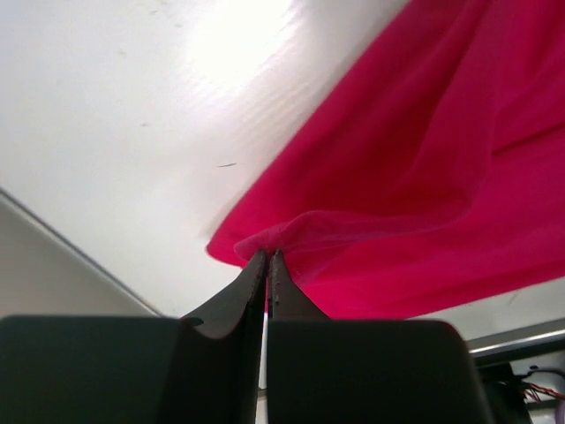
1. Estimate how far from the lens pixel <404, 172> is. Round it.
It's 0.21 m away.
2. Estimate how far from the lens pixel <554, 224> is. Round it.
It's 0.21 m away.
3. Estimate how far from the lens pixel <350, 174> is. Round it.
It's 0.22 m away.
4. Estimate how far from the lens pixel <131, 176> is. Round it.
It's 0.25 m away.
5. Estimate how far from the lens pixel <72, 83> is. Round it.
It's 0.21 m away.
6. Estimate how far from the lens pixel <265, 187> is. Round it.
It's 0.23 m away.
